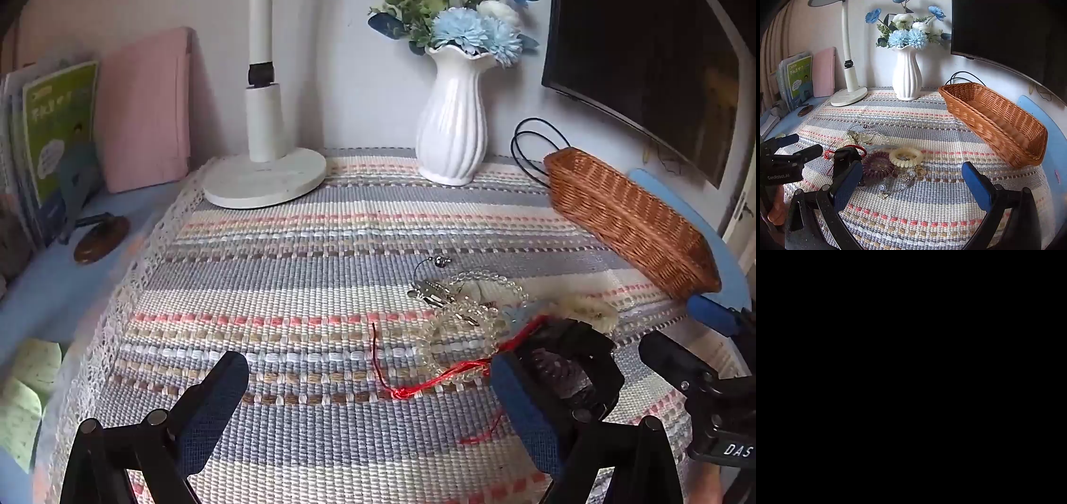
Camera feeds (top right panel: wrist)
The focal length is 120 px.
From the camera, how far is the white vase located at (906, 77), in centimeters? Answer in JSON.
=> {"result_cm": 31.9}
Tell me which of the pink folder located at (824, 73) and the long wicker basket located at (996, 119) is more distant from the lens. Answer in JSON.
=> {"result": "pink folder"}
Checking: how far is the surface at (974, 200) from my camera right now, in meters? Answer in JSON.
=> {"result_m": 0.131}
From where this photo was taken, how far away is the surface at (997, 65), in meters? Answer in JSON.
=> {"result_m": 0.275}
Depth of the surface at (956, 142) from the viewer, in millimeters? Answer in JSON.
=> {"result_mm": 225}
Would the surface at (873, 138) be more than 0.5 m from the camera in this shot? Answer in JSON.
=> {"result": false}
